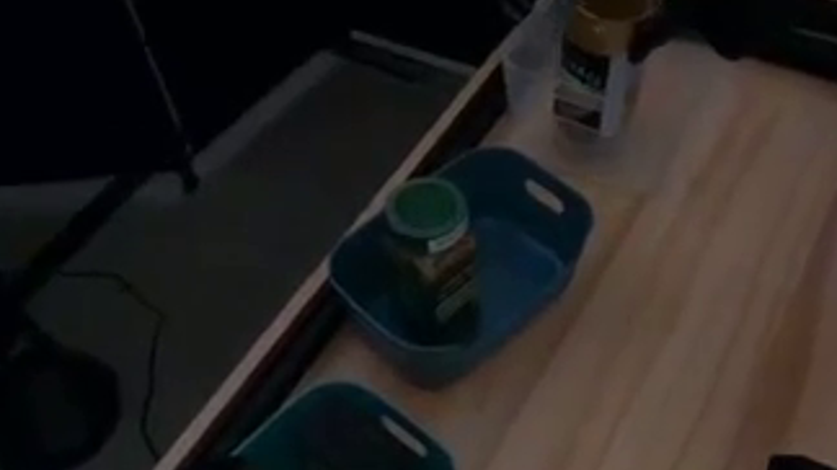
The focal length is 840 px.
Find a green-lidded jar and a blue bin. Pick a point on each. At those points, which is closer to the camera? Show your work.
Green-lidded jar: pixel (430, 238), depth ≈ 44.2 cm
Blue bin: pixel (533, 228), depth ≈ 56.4 cm
Depths: 44.2 < 56.4
Closer: green-lidded jar
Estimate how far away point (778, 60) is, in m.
0.669
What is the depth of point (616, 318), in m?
0.539
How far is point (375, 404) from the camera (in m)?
0.447
